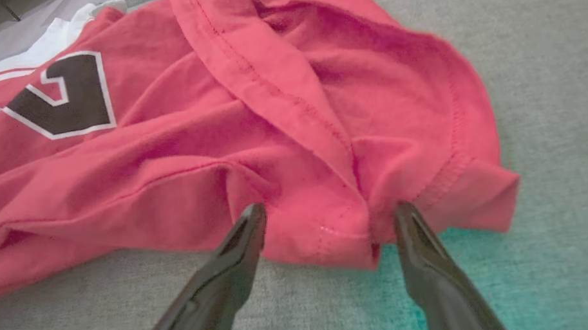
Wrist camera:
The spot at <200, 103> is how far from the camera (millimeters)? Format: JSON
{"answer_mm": 152}
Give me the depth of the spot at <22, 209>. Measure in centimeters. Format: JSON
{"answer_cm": 11.8}
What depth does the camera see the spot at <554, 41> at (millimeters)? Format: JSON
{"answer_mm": 141}
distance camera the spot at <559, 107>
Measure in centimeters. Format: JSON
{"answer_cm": 12.1}
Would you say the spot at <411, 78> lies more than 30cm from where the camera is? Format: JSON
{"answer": false}
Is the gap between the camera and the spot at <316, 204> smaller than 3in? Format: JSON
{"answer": false}
